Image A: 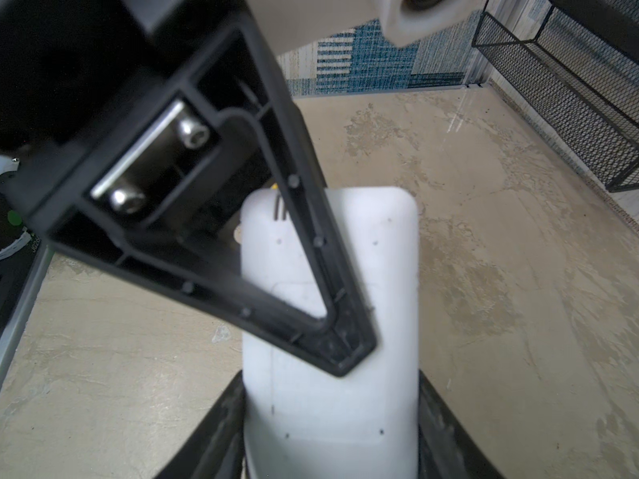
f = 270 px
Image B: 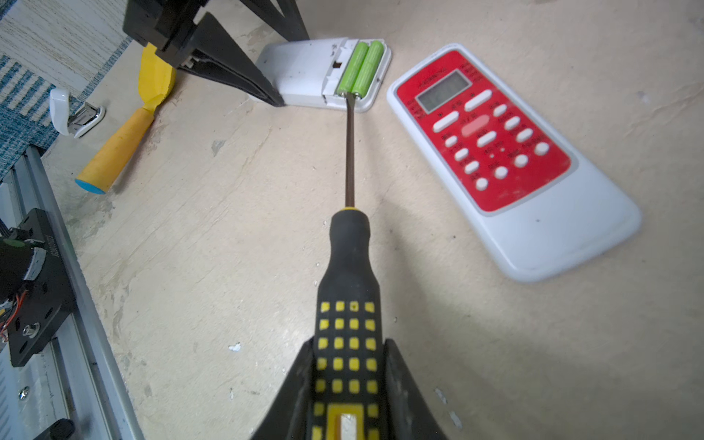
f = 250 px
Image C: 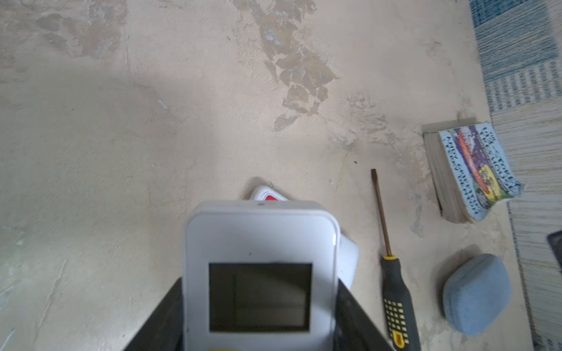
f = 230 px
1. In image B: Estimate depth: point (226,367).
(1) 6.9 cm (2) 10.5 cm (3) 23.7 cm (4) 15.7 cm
4
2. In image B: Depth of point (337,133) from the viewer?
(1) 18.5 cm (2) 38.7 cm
1
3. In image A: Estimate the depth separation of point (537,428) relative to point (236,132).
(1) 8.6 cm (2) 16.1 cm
2
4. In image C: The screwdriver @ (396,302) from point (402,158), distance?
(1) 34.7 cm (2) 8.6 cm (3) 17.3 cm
3
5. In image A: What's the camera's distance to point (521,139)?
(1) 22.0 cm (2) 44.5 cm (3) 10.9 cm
2
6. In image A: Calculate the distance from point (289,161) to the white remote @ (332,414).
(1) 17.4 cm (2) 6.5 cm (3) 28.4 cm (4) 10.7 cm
2
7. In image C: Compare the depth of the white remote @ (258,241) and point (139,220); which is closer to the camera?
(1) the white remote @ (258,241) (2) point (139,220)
1
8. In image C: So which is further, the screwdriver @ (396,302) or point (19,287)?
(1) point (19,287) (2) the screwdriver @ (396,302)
2
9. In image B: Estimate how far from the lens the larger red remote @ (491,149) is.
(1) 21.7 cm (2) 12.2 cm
2
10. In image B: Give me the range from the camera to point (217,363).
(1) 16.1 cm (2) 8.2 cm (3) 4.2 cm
1
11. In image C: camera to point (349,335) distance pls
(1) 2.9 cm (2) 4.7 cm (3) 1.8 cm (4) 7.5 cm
4
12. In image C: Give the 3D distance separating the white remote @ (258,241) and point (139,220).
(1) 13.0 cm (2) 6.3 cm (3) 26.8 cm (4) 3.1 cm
1
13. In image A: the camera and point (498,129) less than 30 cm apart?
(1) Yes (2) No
2
